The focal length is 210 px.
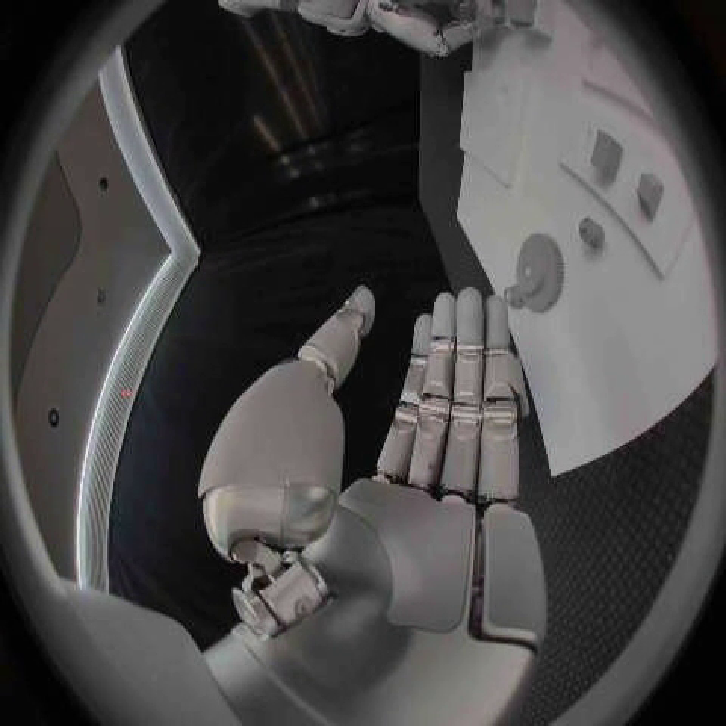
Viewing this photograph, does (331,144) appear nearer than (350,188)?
Yes

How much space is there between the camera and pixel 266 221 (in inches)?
57.37

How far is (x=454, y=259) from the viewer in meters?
0.398

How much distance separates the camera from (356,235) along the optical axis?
128.7cm

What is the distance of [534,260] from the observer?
14.5cm

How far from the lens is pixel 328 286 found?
1120mm

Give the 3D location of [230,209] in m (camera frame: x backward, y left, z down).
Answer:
(-1.298, 1.122, -1.032)

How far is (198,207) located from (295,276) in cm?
116.6

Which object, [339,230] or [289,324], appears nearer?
[289,324]

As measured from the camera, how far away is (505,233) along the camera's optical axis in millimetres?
197

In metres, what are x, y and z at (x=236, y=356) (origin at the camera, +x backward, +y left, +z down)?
(-1.017, 0.723, -0.042)

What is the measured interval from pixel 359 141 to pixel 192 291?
1.657m

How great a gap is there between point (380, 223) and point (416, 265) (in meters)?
0.440

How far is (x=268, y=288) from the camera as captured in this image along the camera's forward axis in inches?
47.21

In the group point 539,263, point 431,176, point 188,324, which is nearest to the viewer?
point 539,263

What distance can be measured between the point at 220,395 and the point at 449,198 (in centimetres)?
118.1

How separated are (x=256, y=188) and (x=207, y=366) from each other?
108.3cm

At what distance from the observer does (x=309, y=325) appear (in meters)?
1.026

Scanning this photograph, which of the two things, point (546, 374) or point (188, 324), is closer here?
point (546, 374)

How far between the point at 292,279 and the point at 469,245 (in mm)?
1122

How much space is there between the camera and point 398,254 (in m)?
1.152

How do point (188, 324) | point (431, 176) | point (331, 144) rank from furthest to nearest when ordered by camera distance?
point (188, 324) → point (331, 144) → point (431, 176)

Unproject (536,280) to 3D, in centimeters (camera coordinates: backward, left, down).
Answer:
(-14.5, -15.5, -6.2)
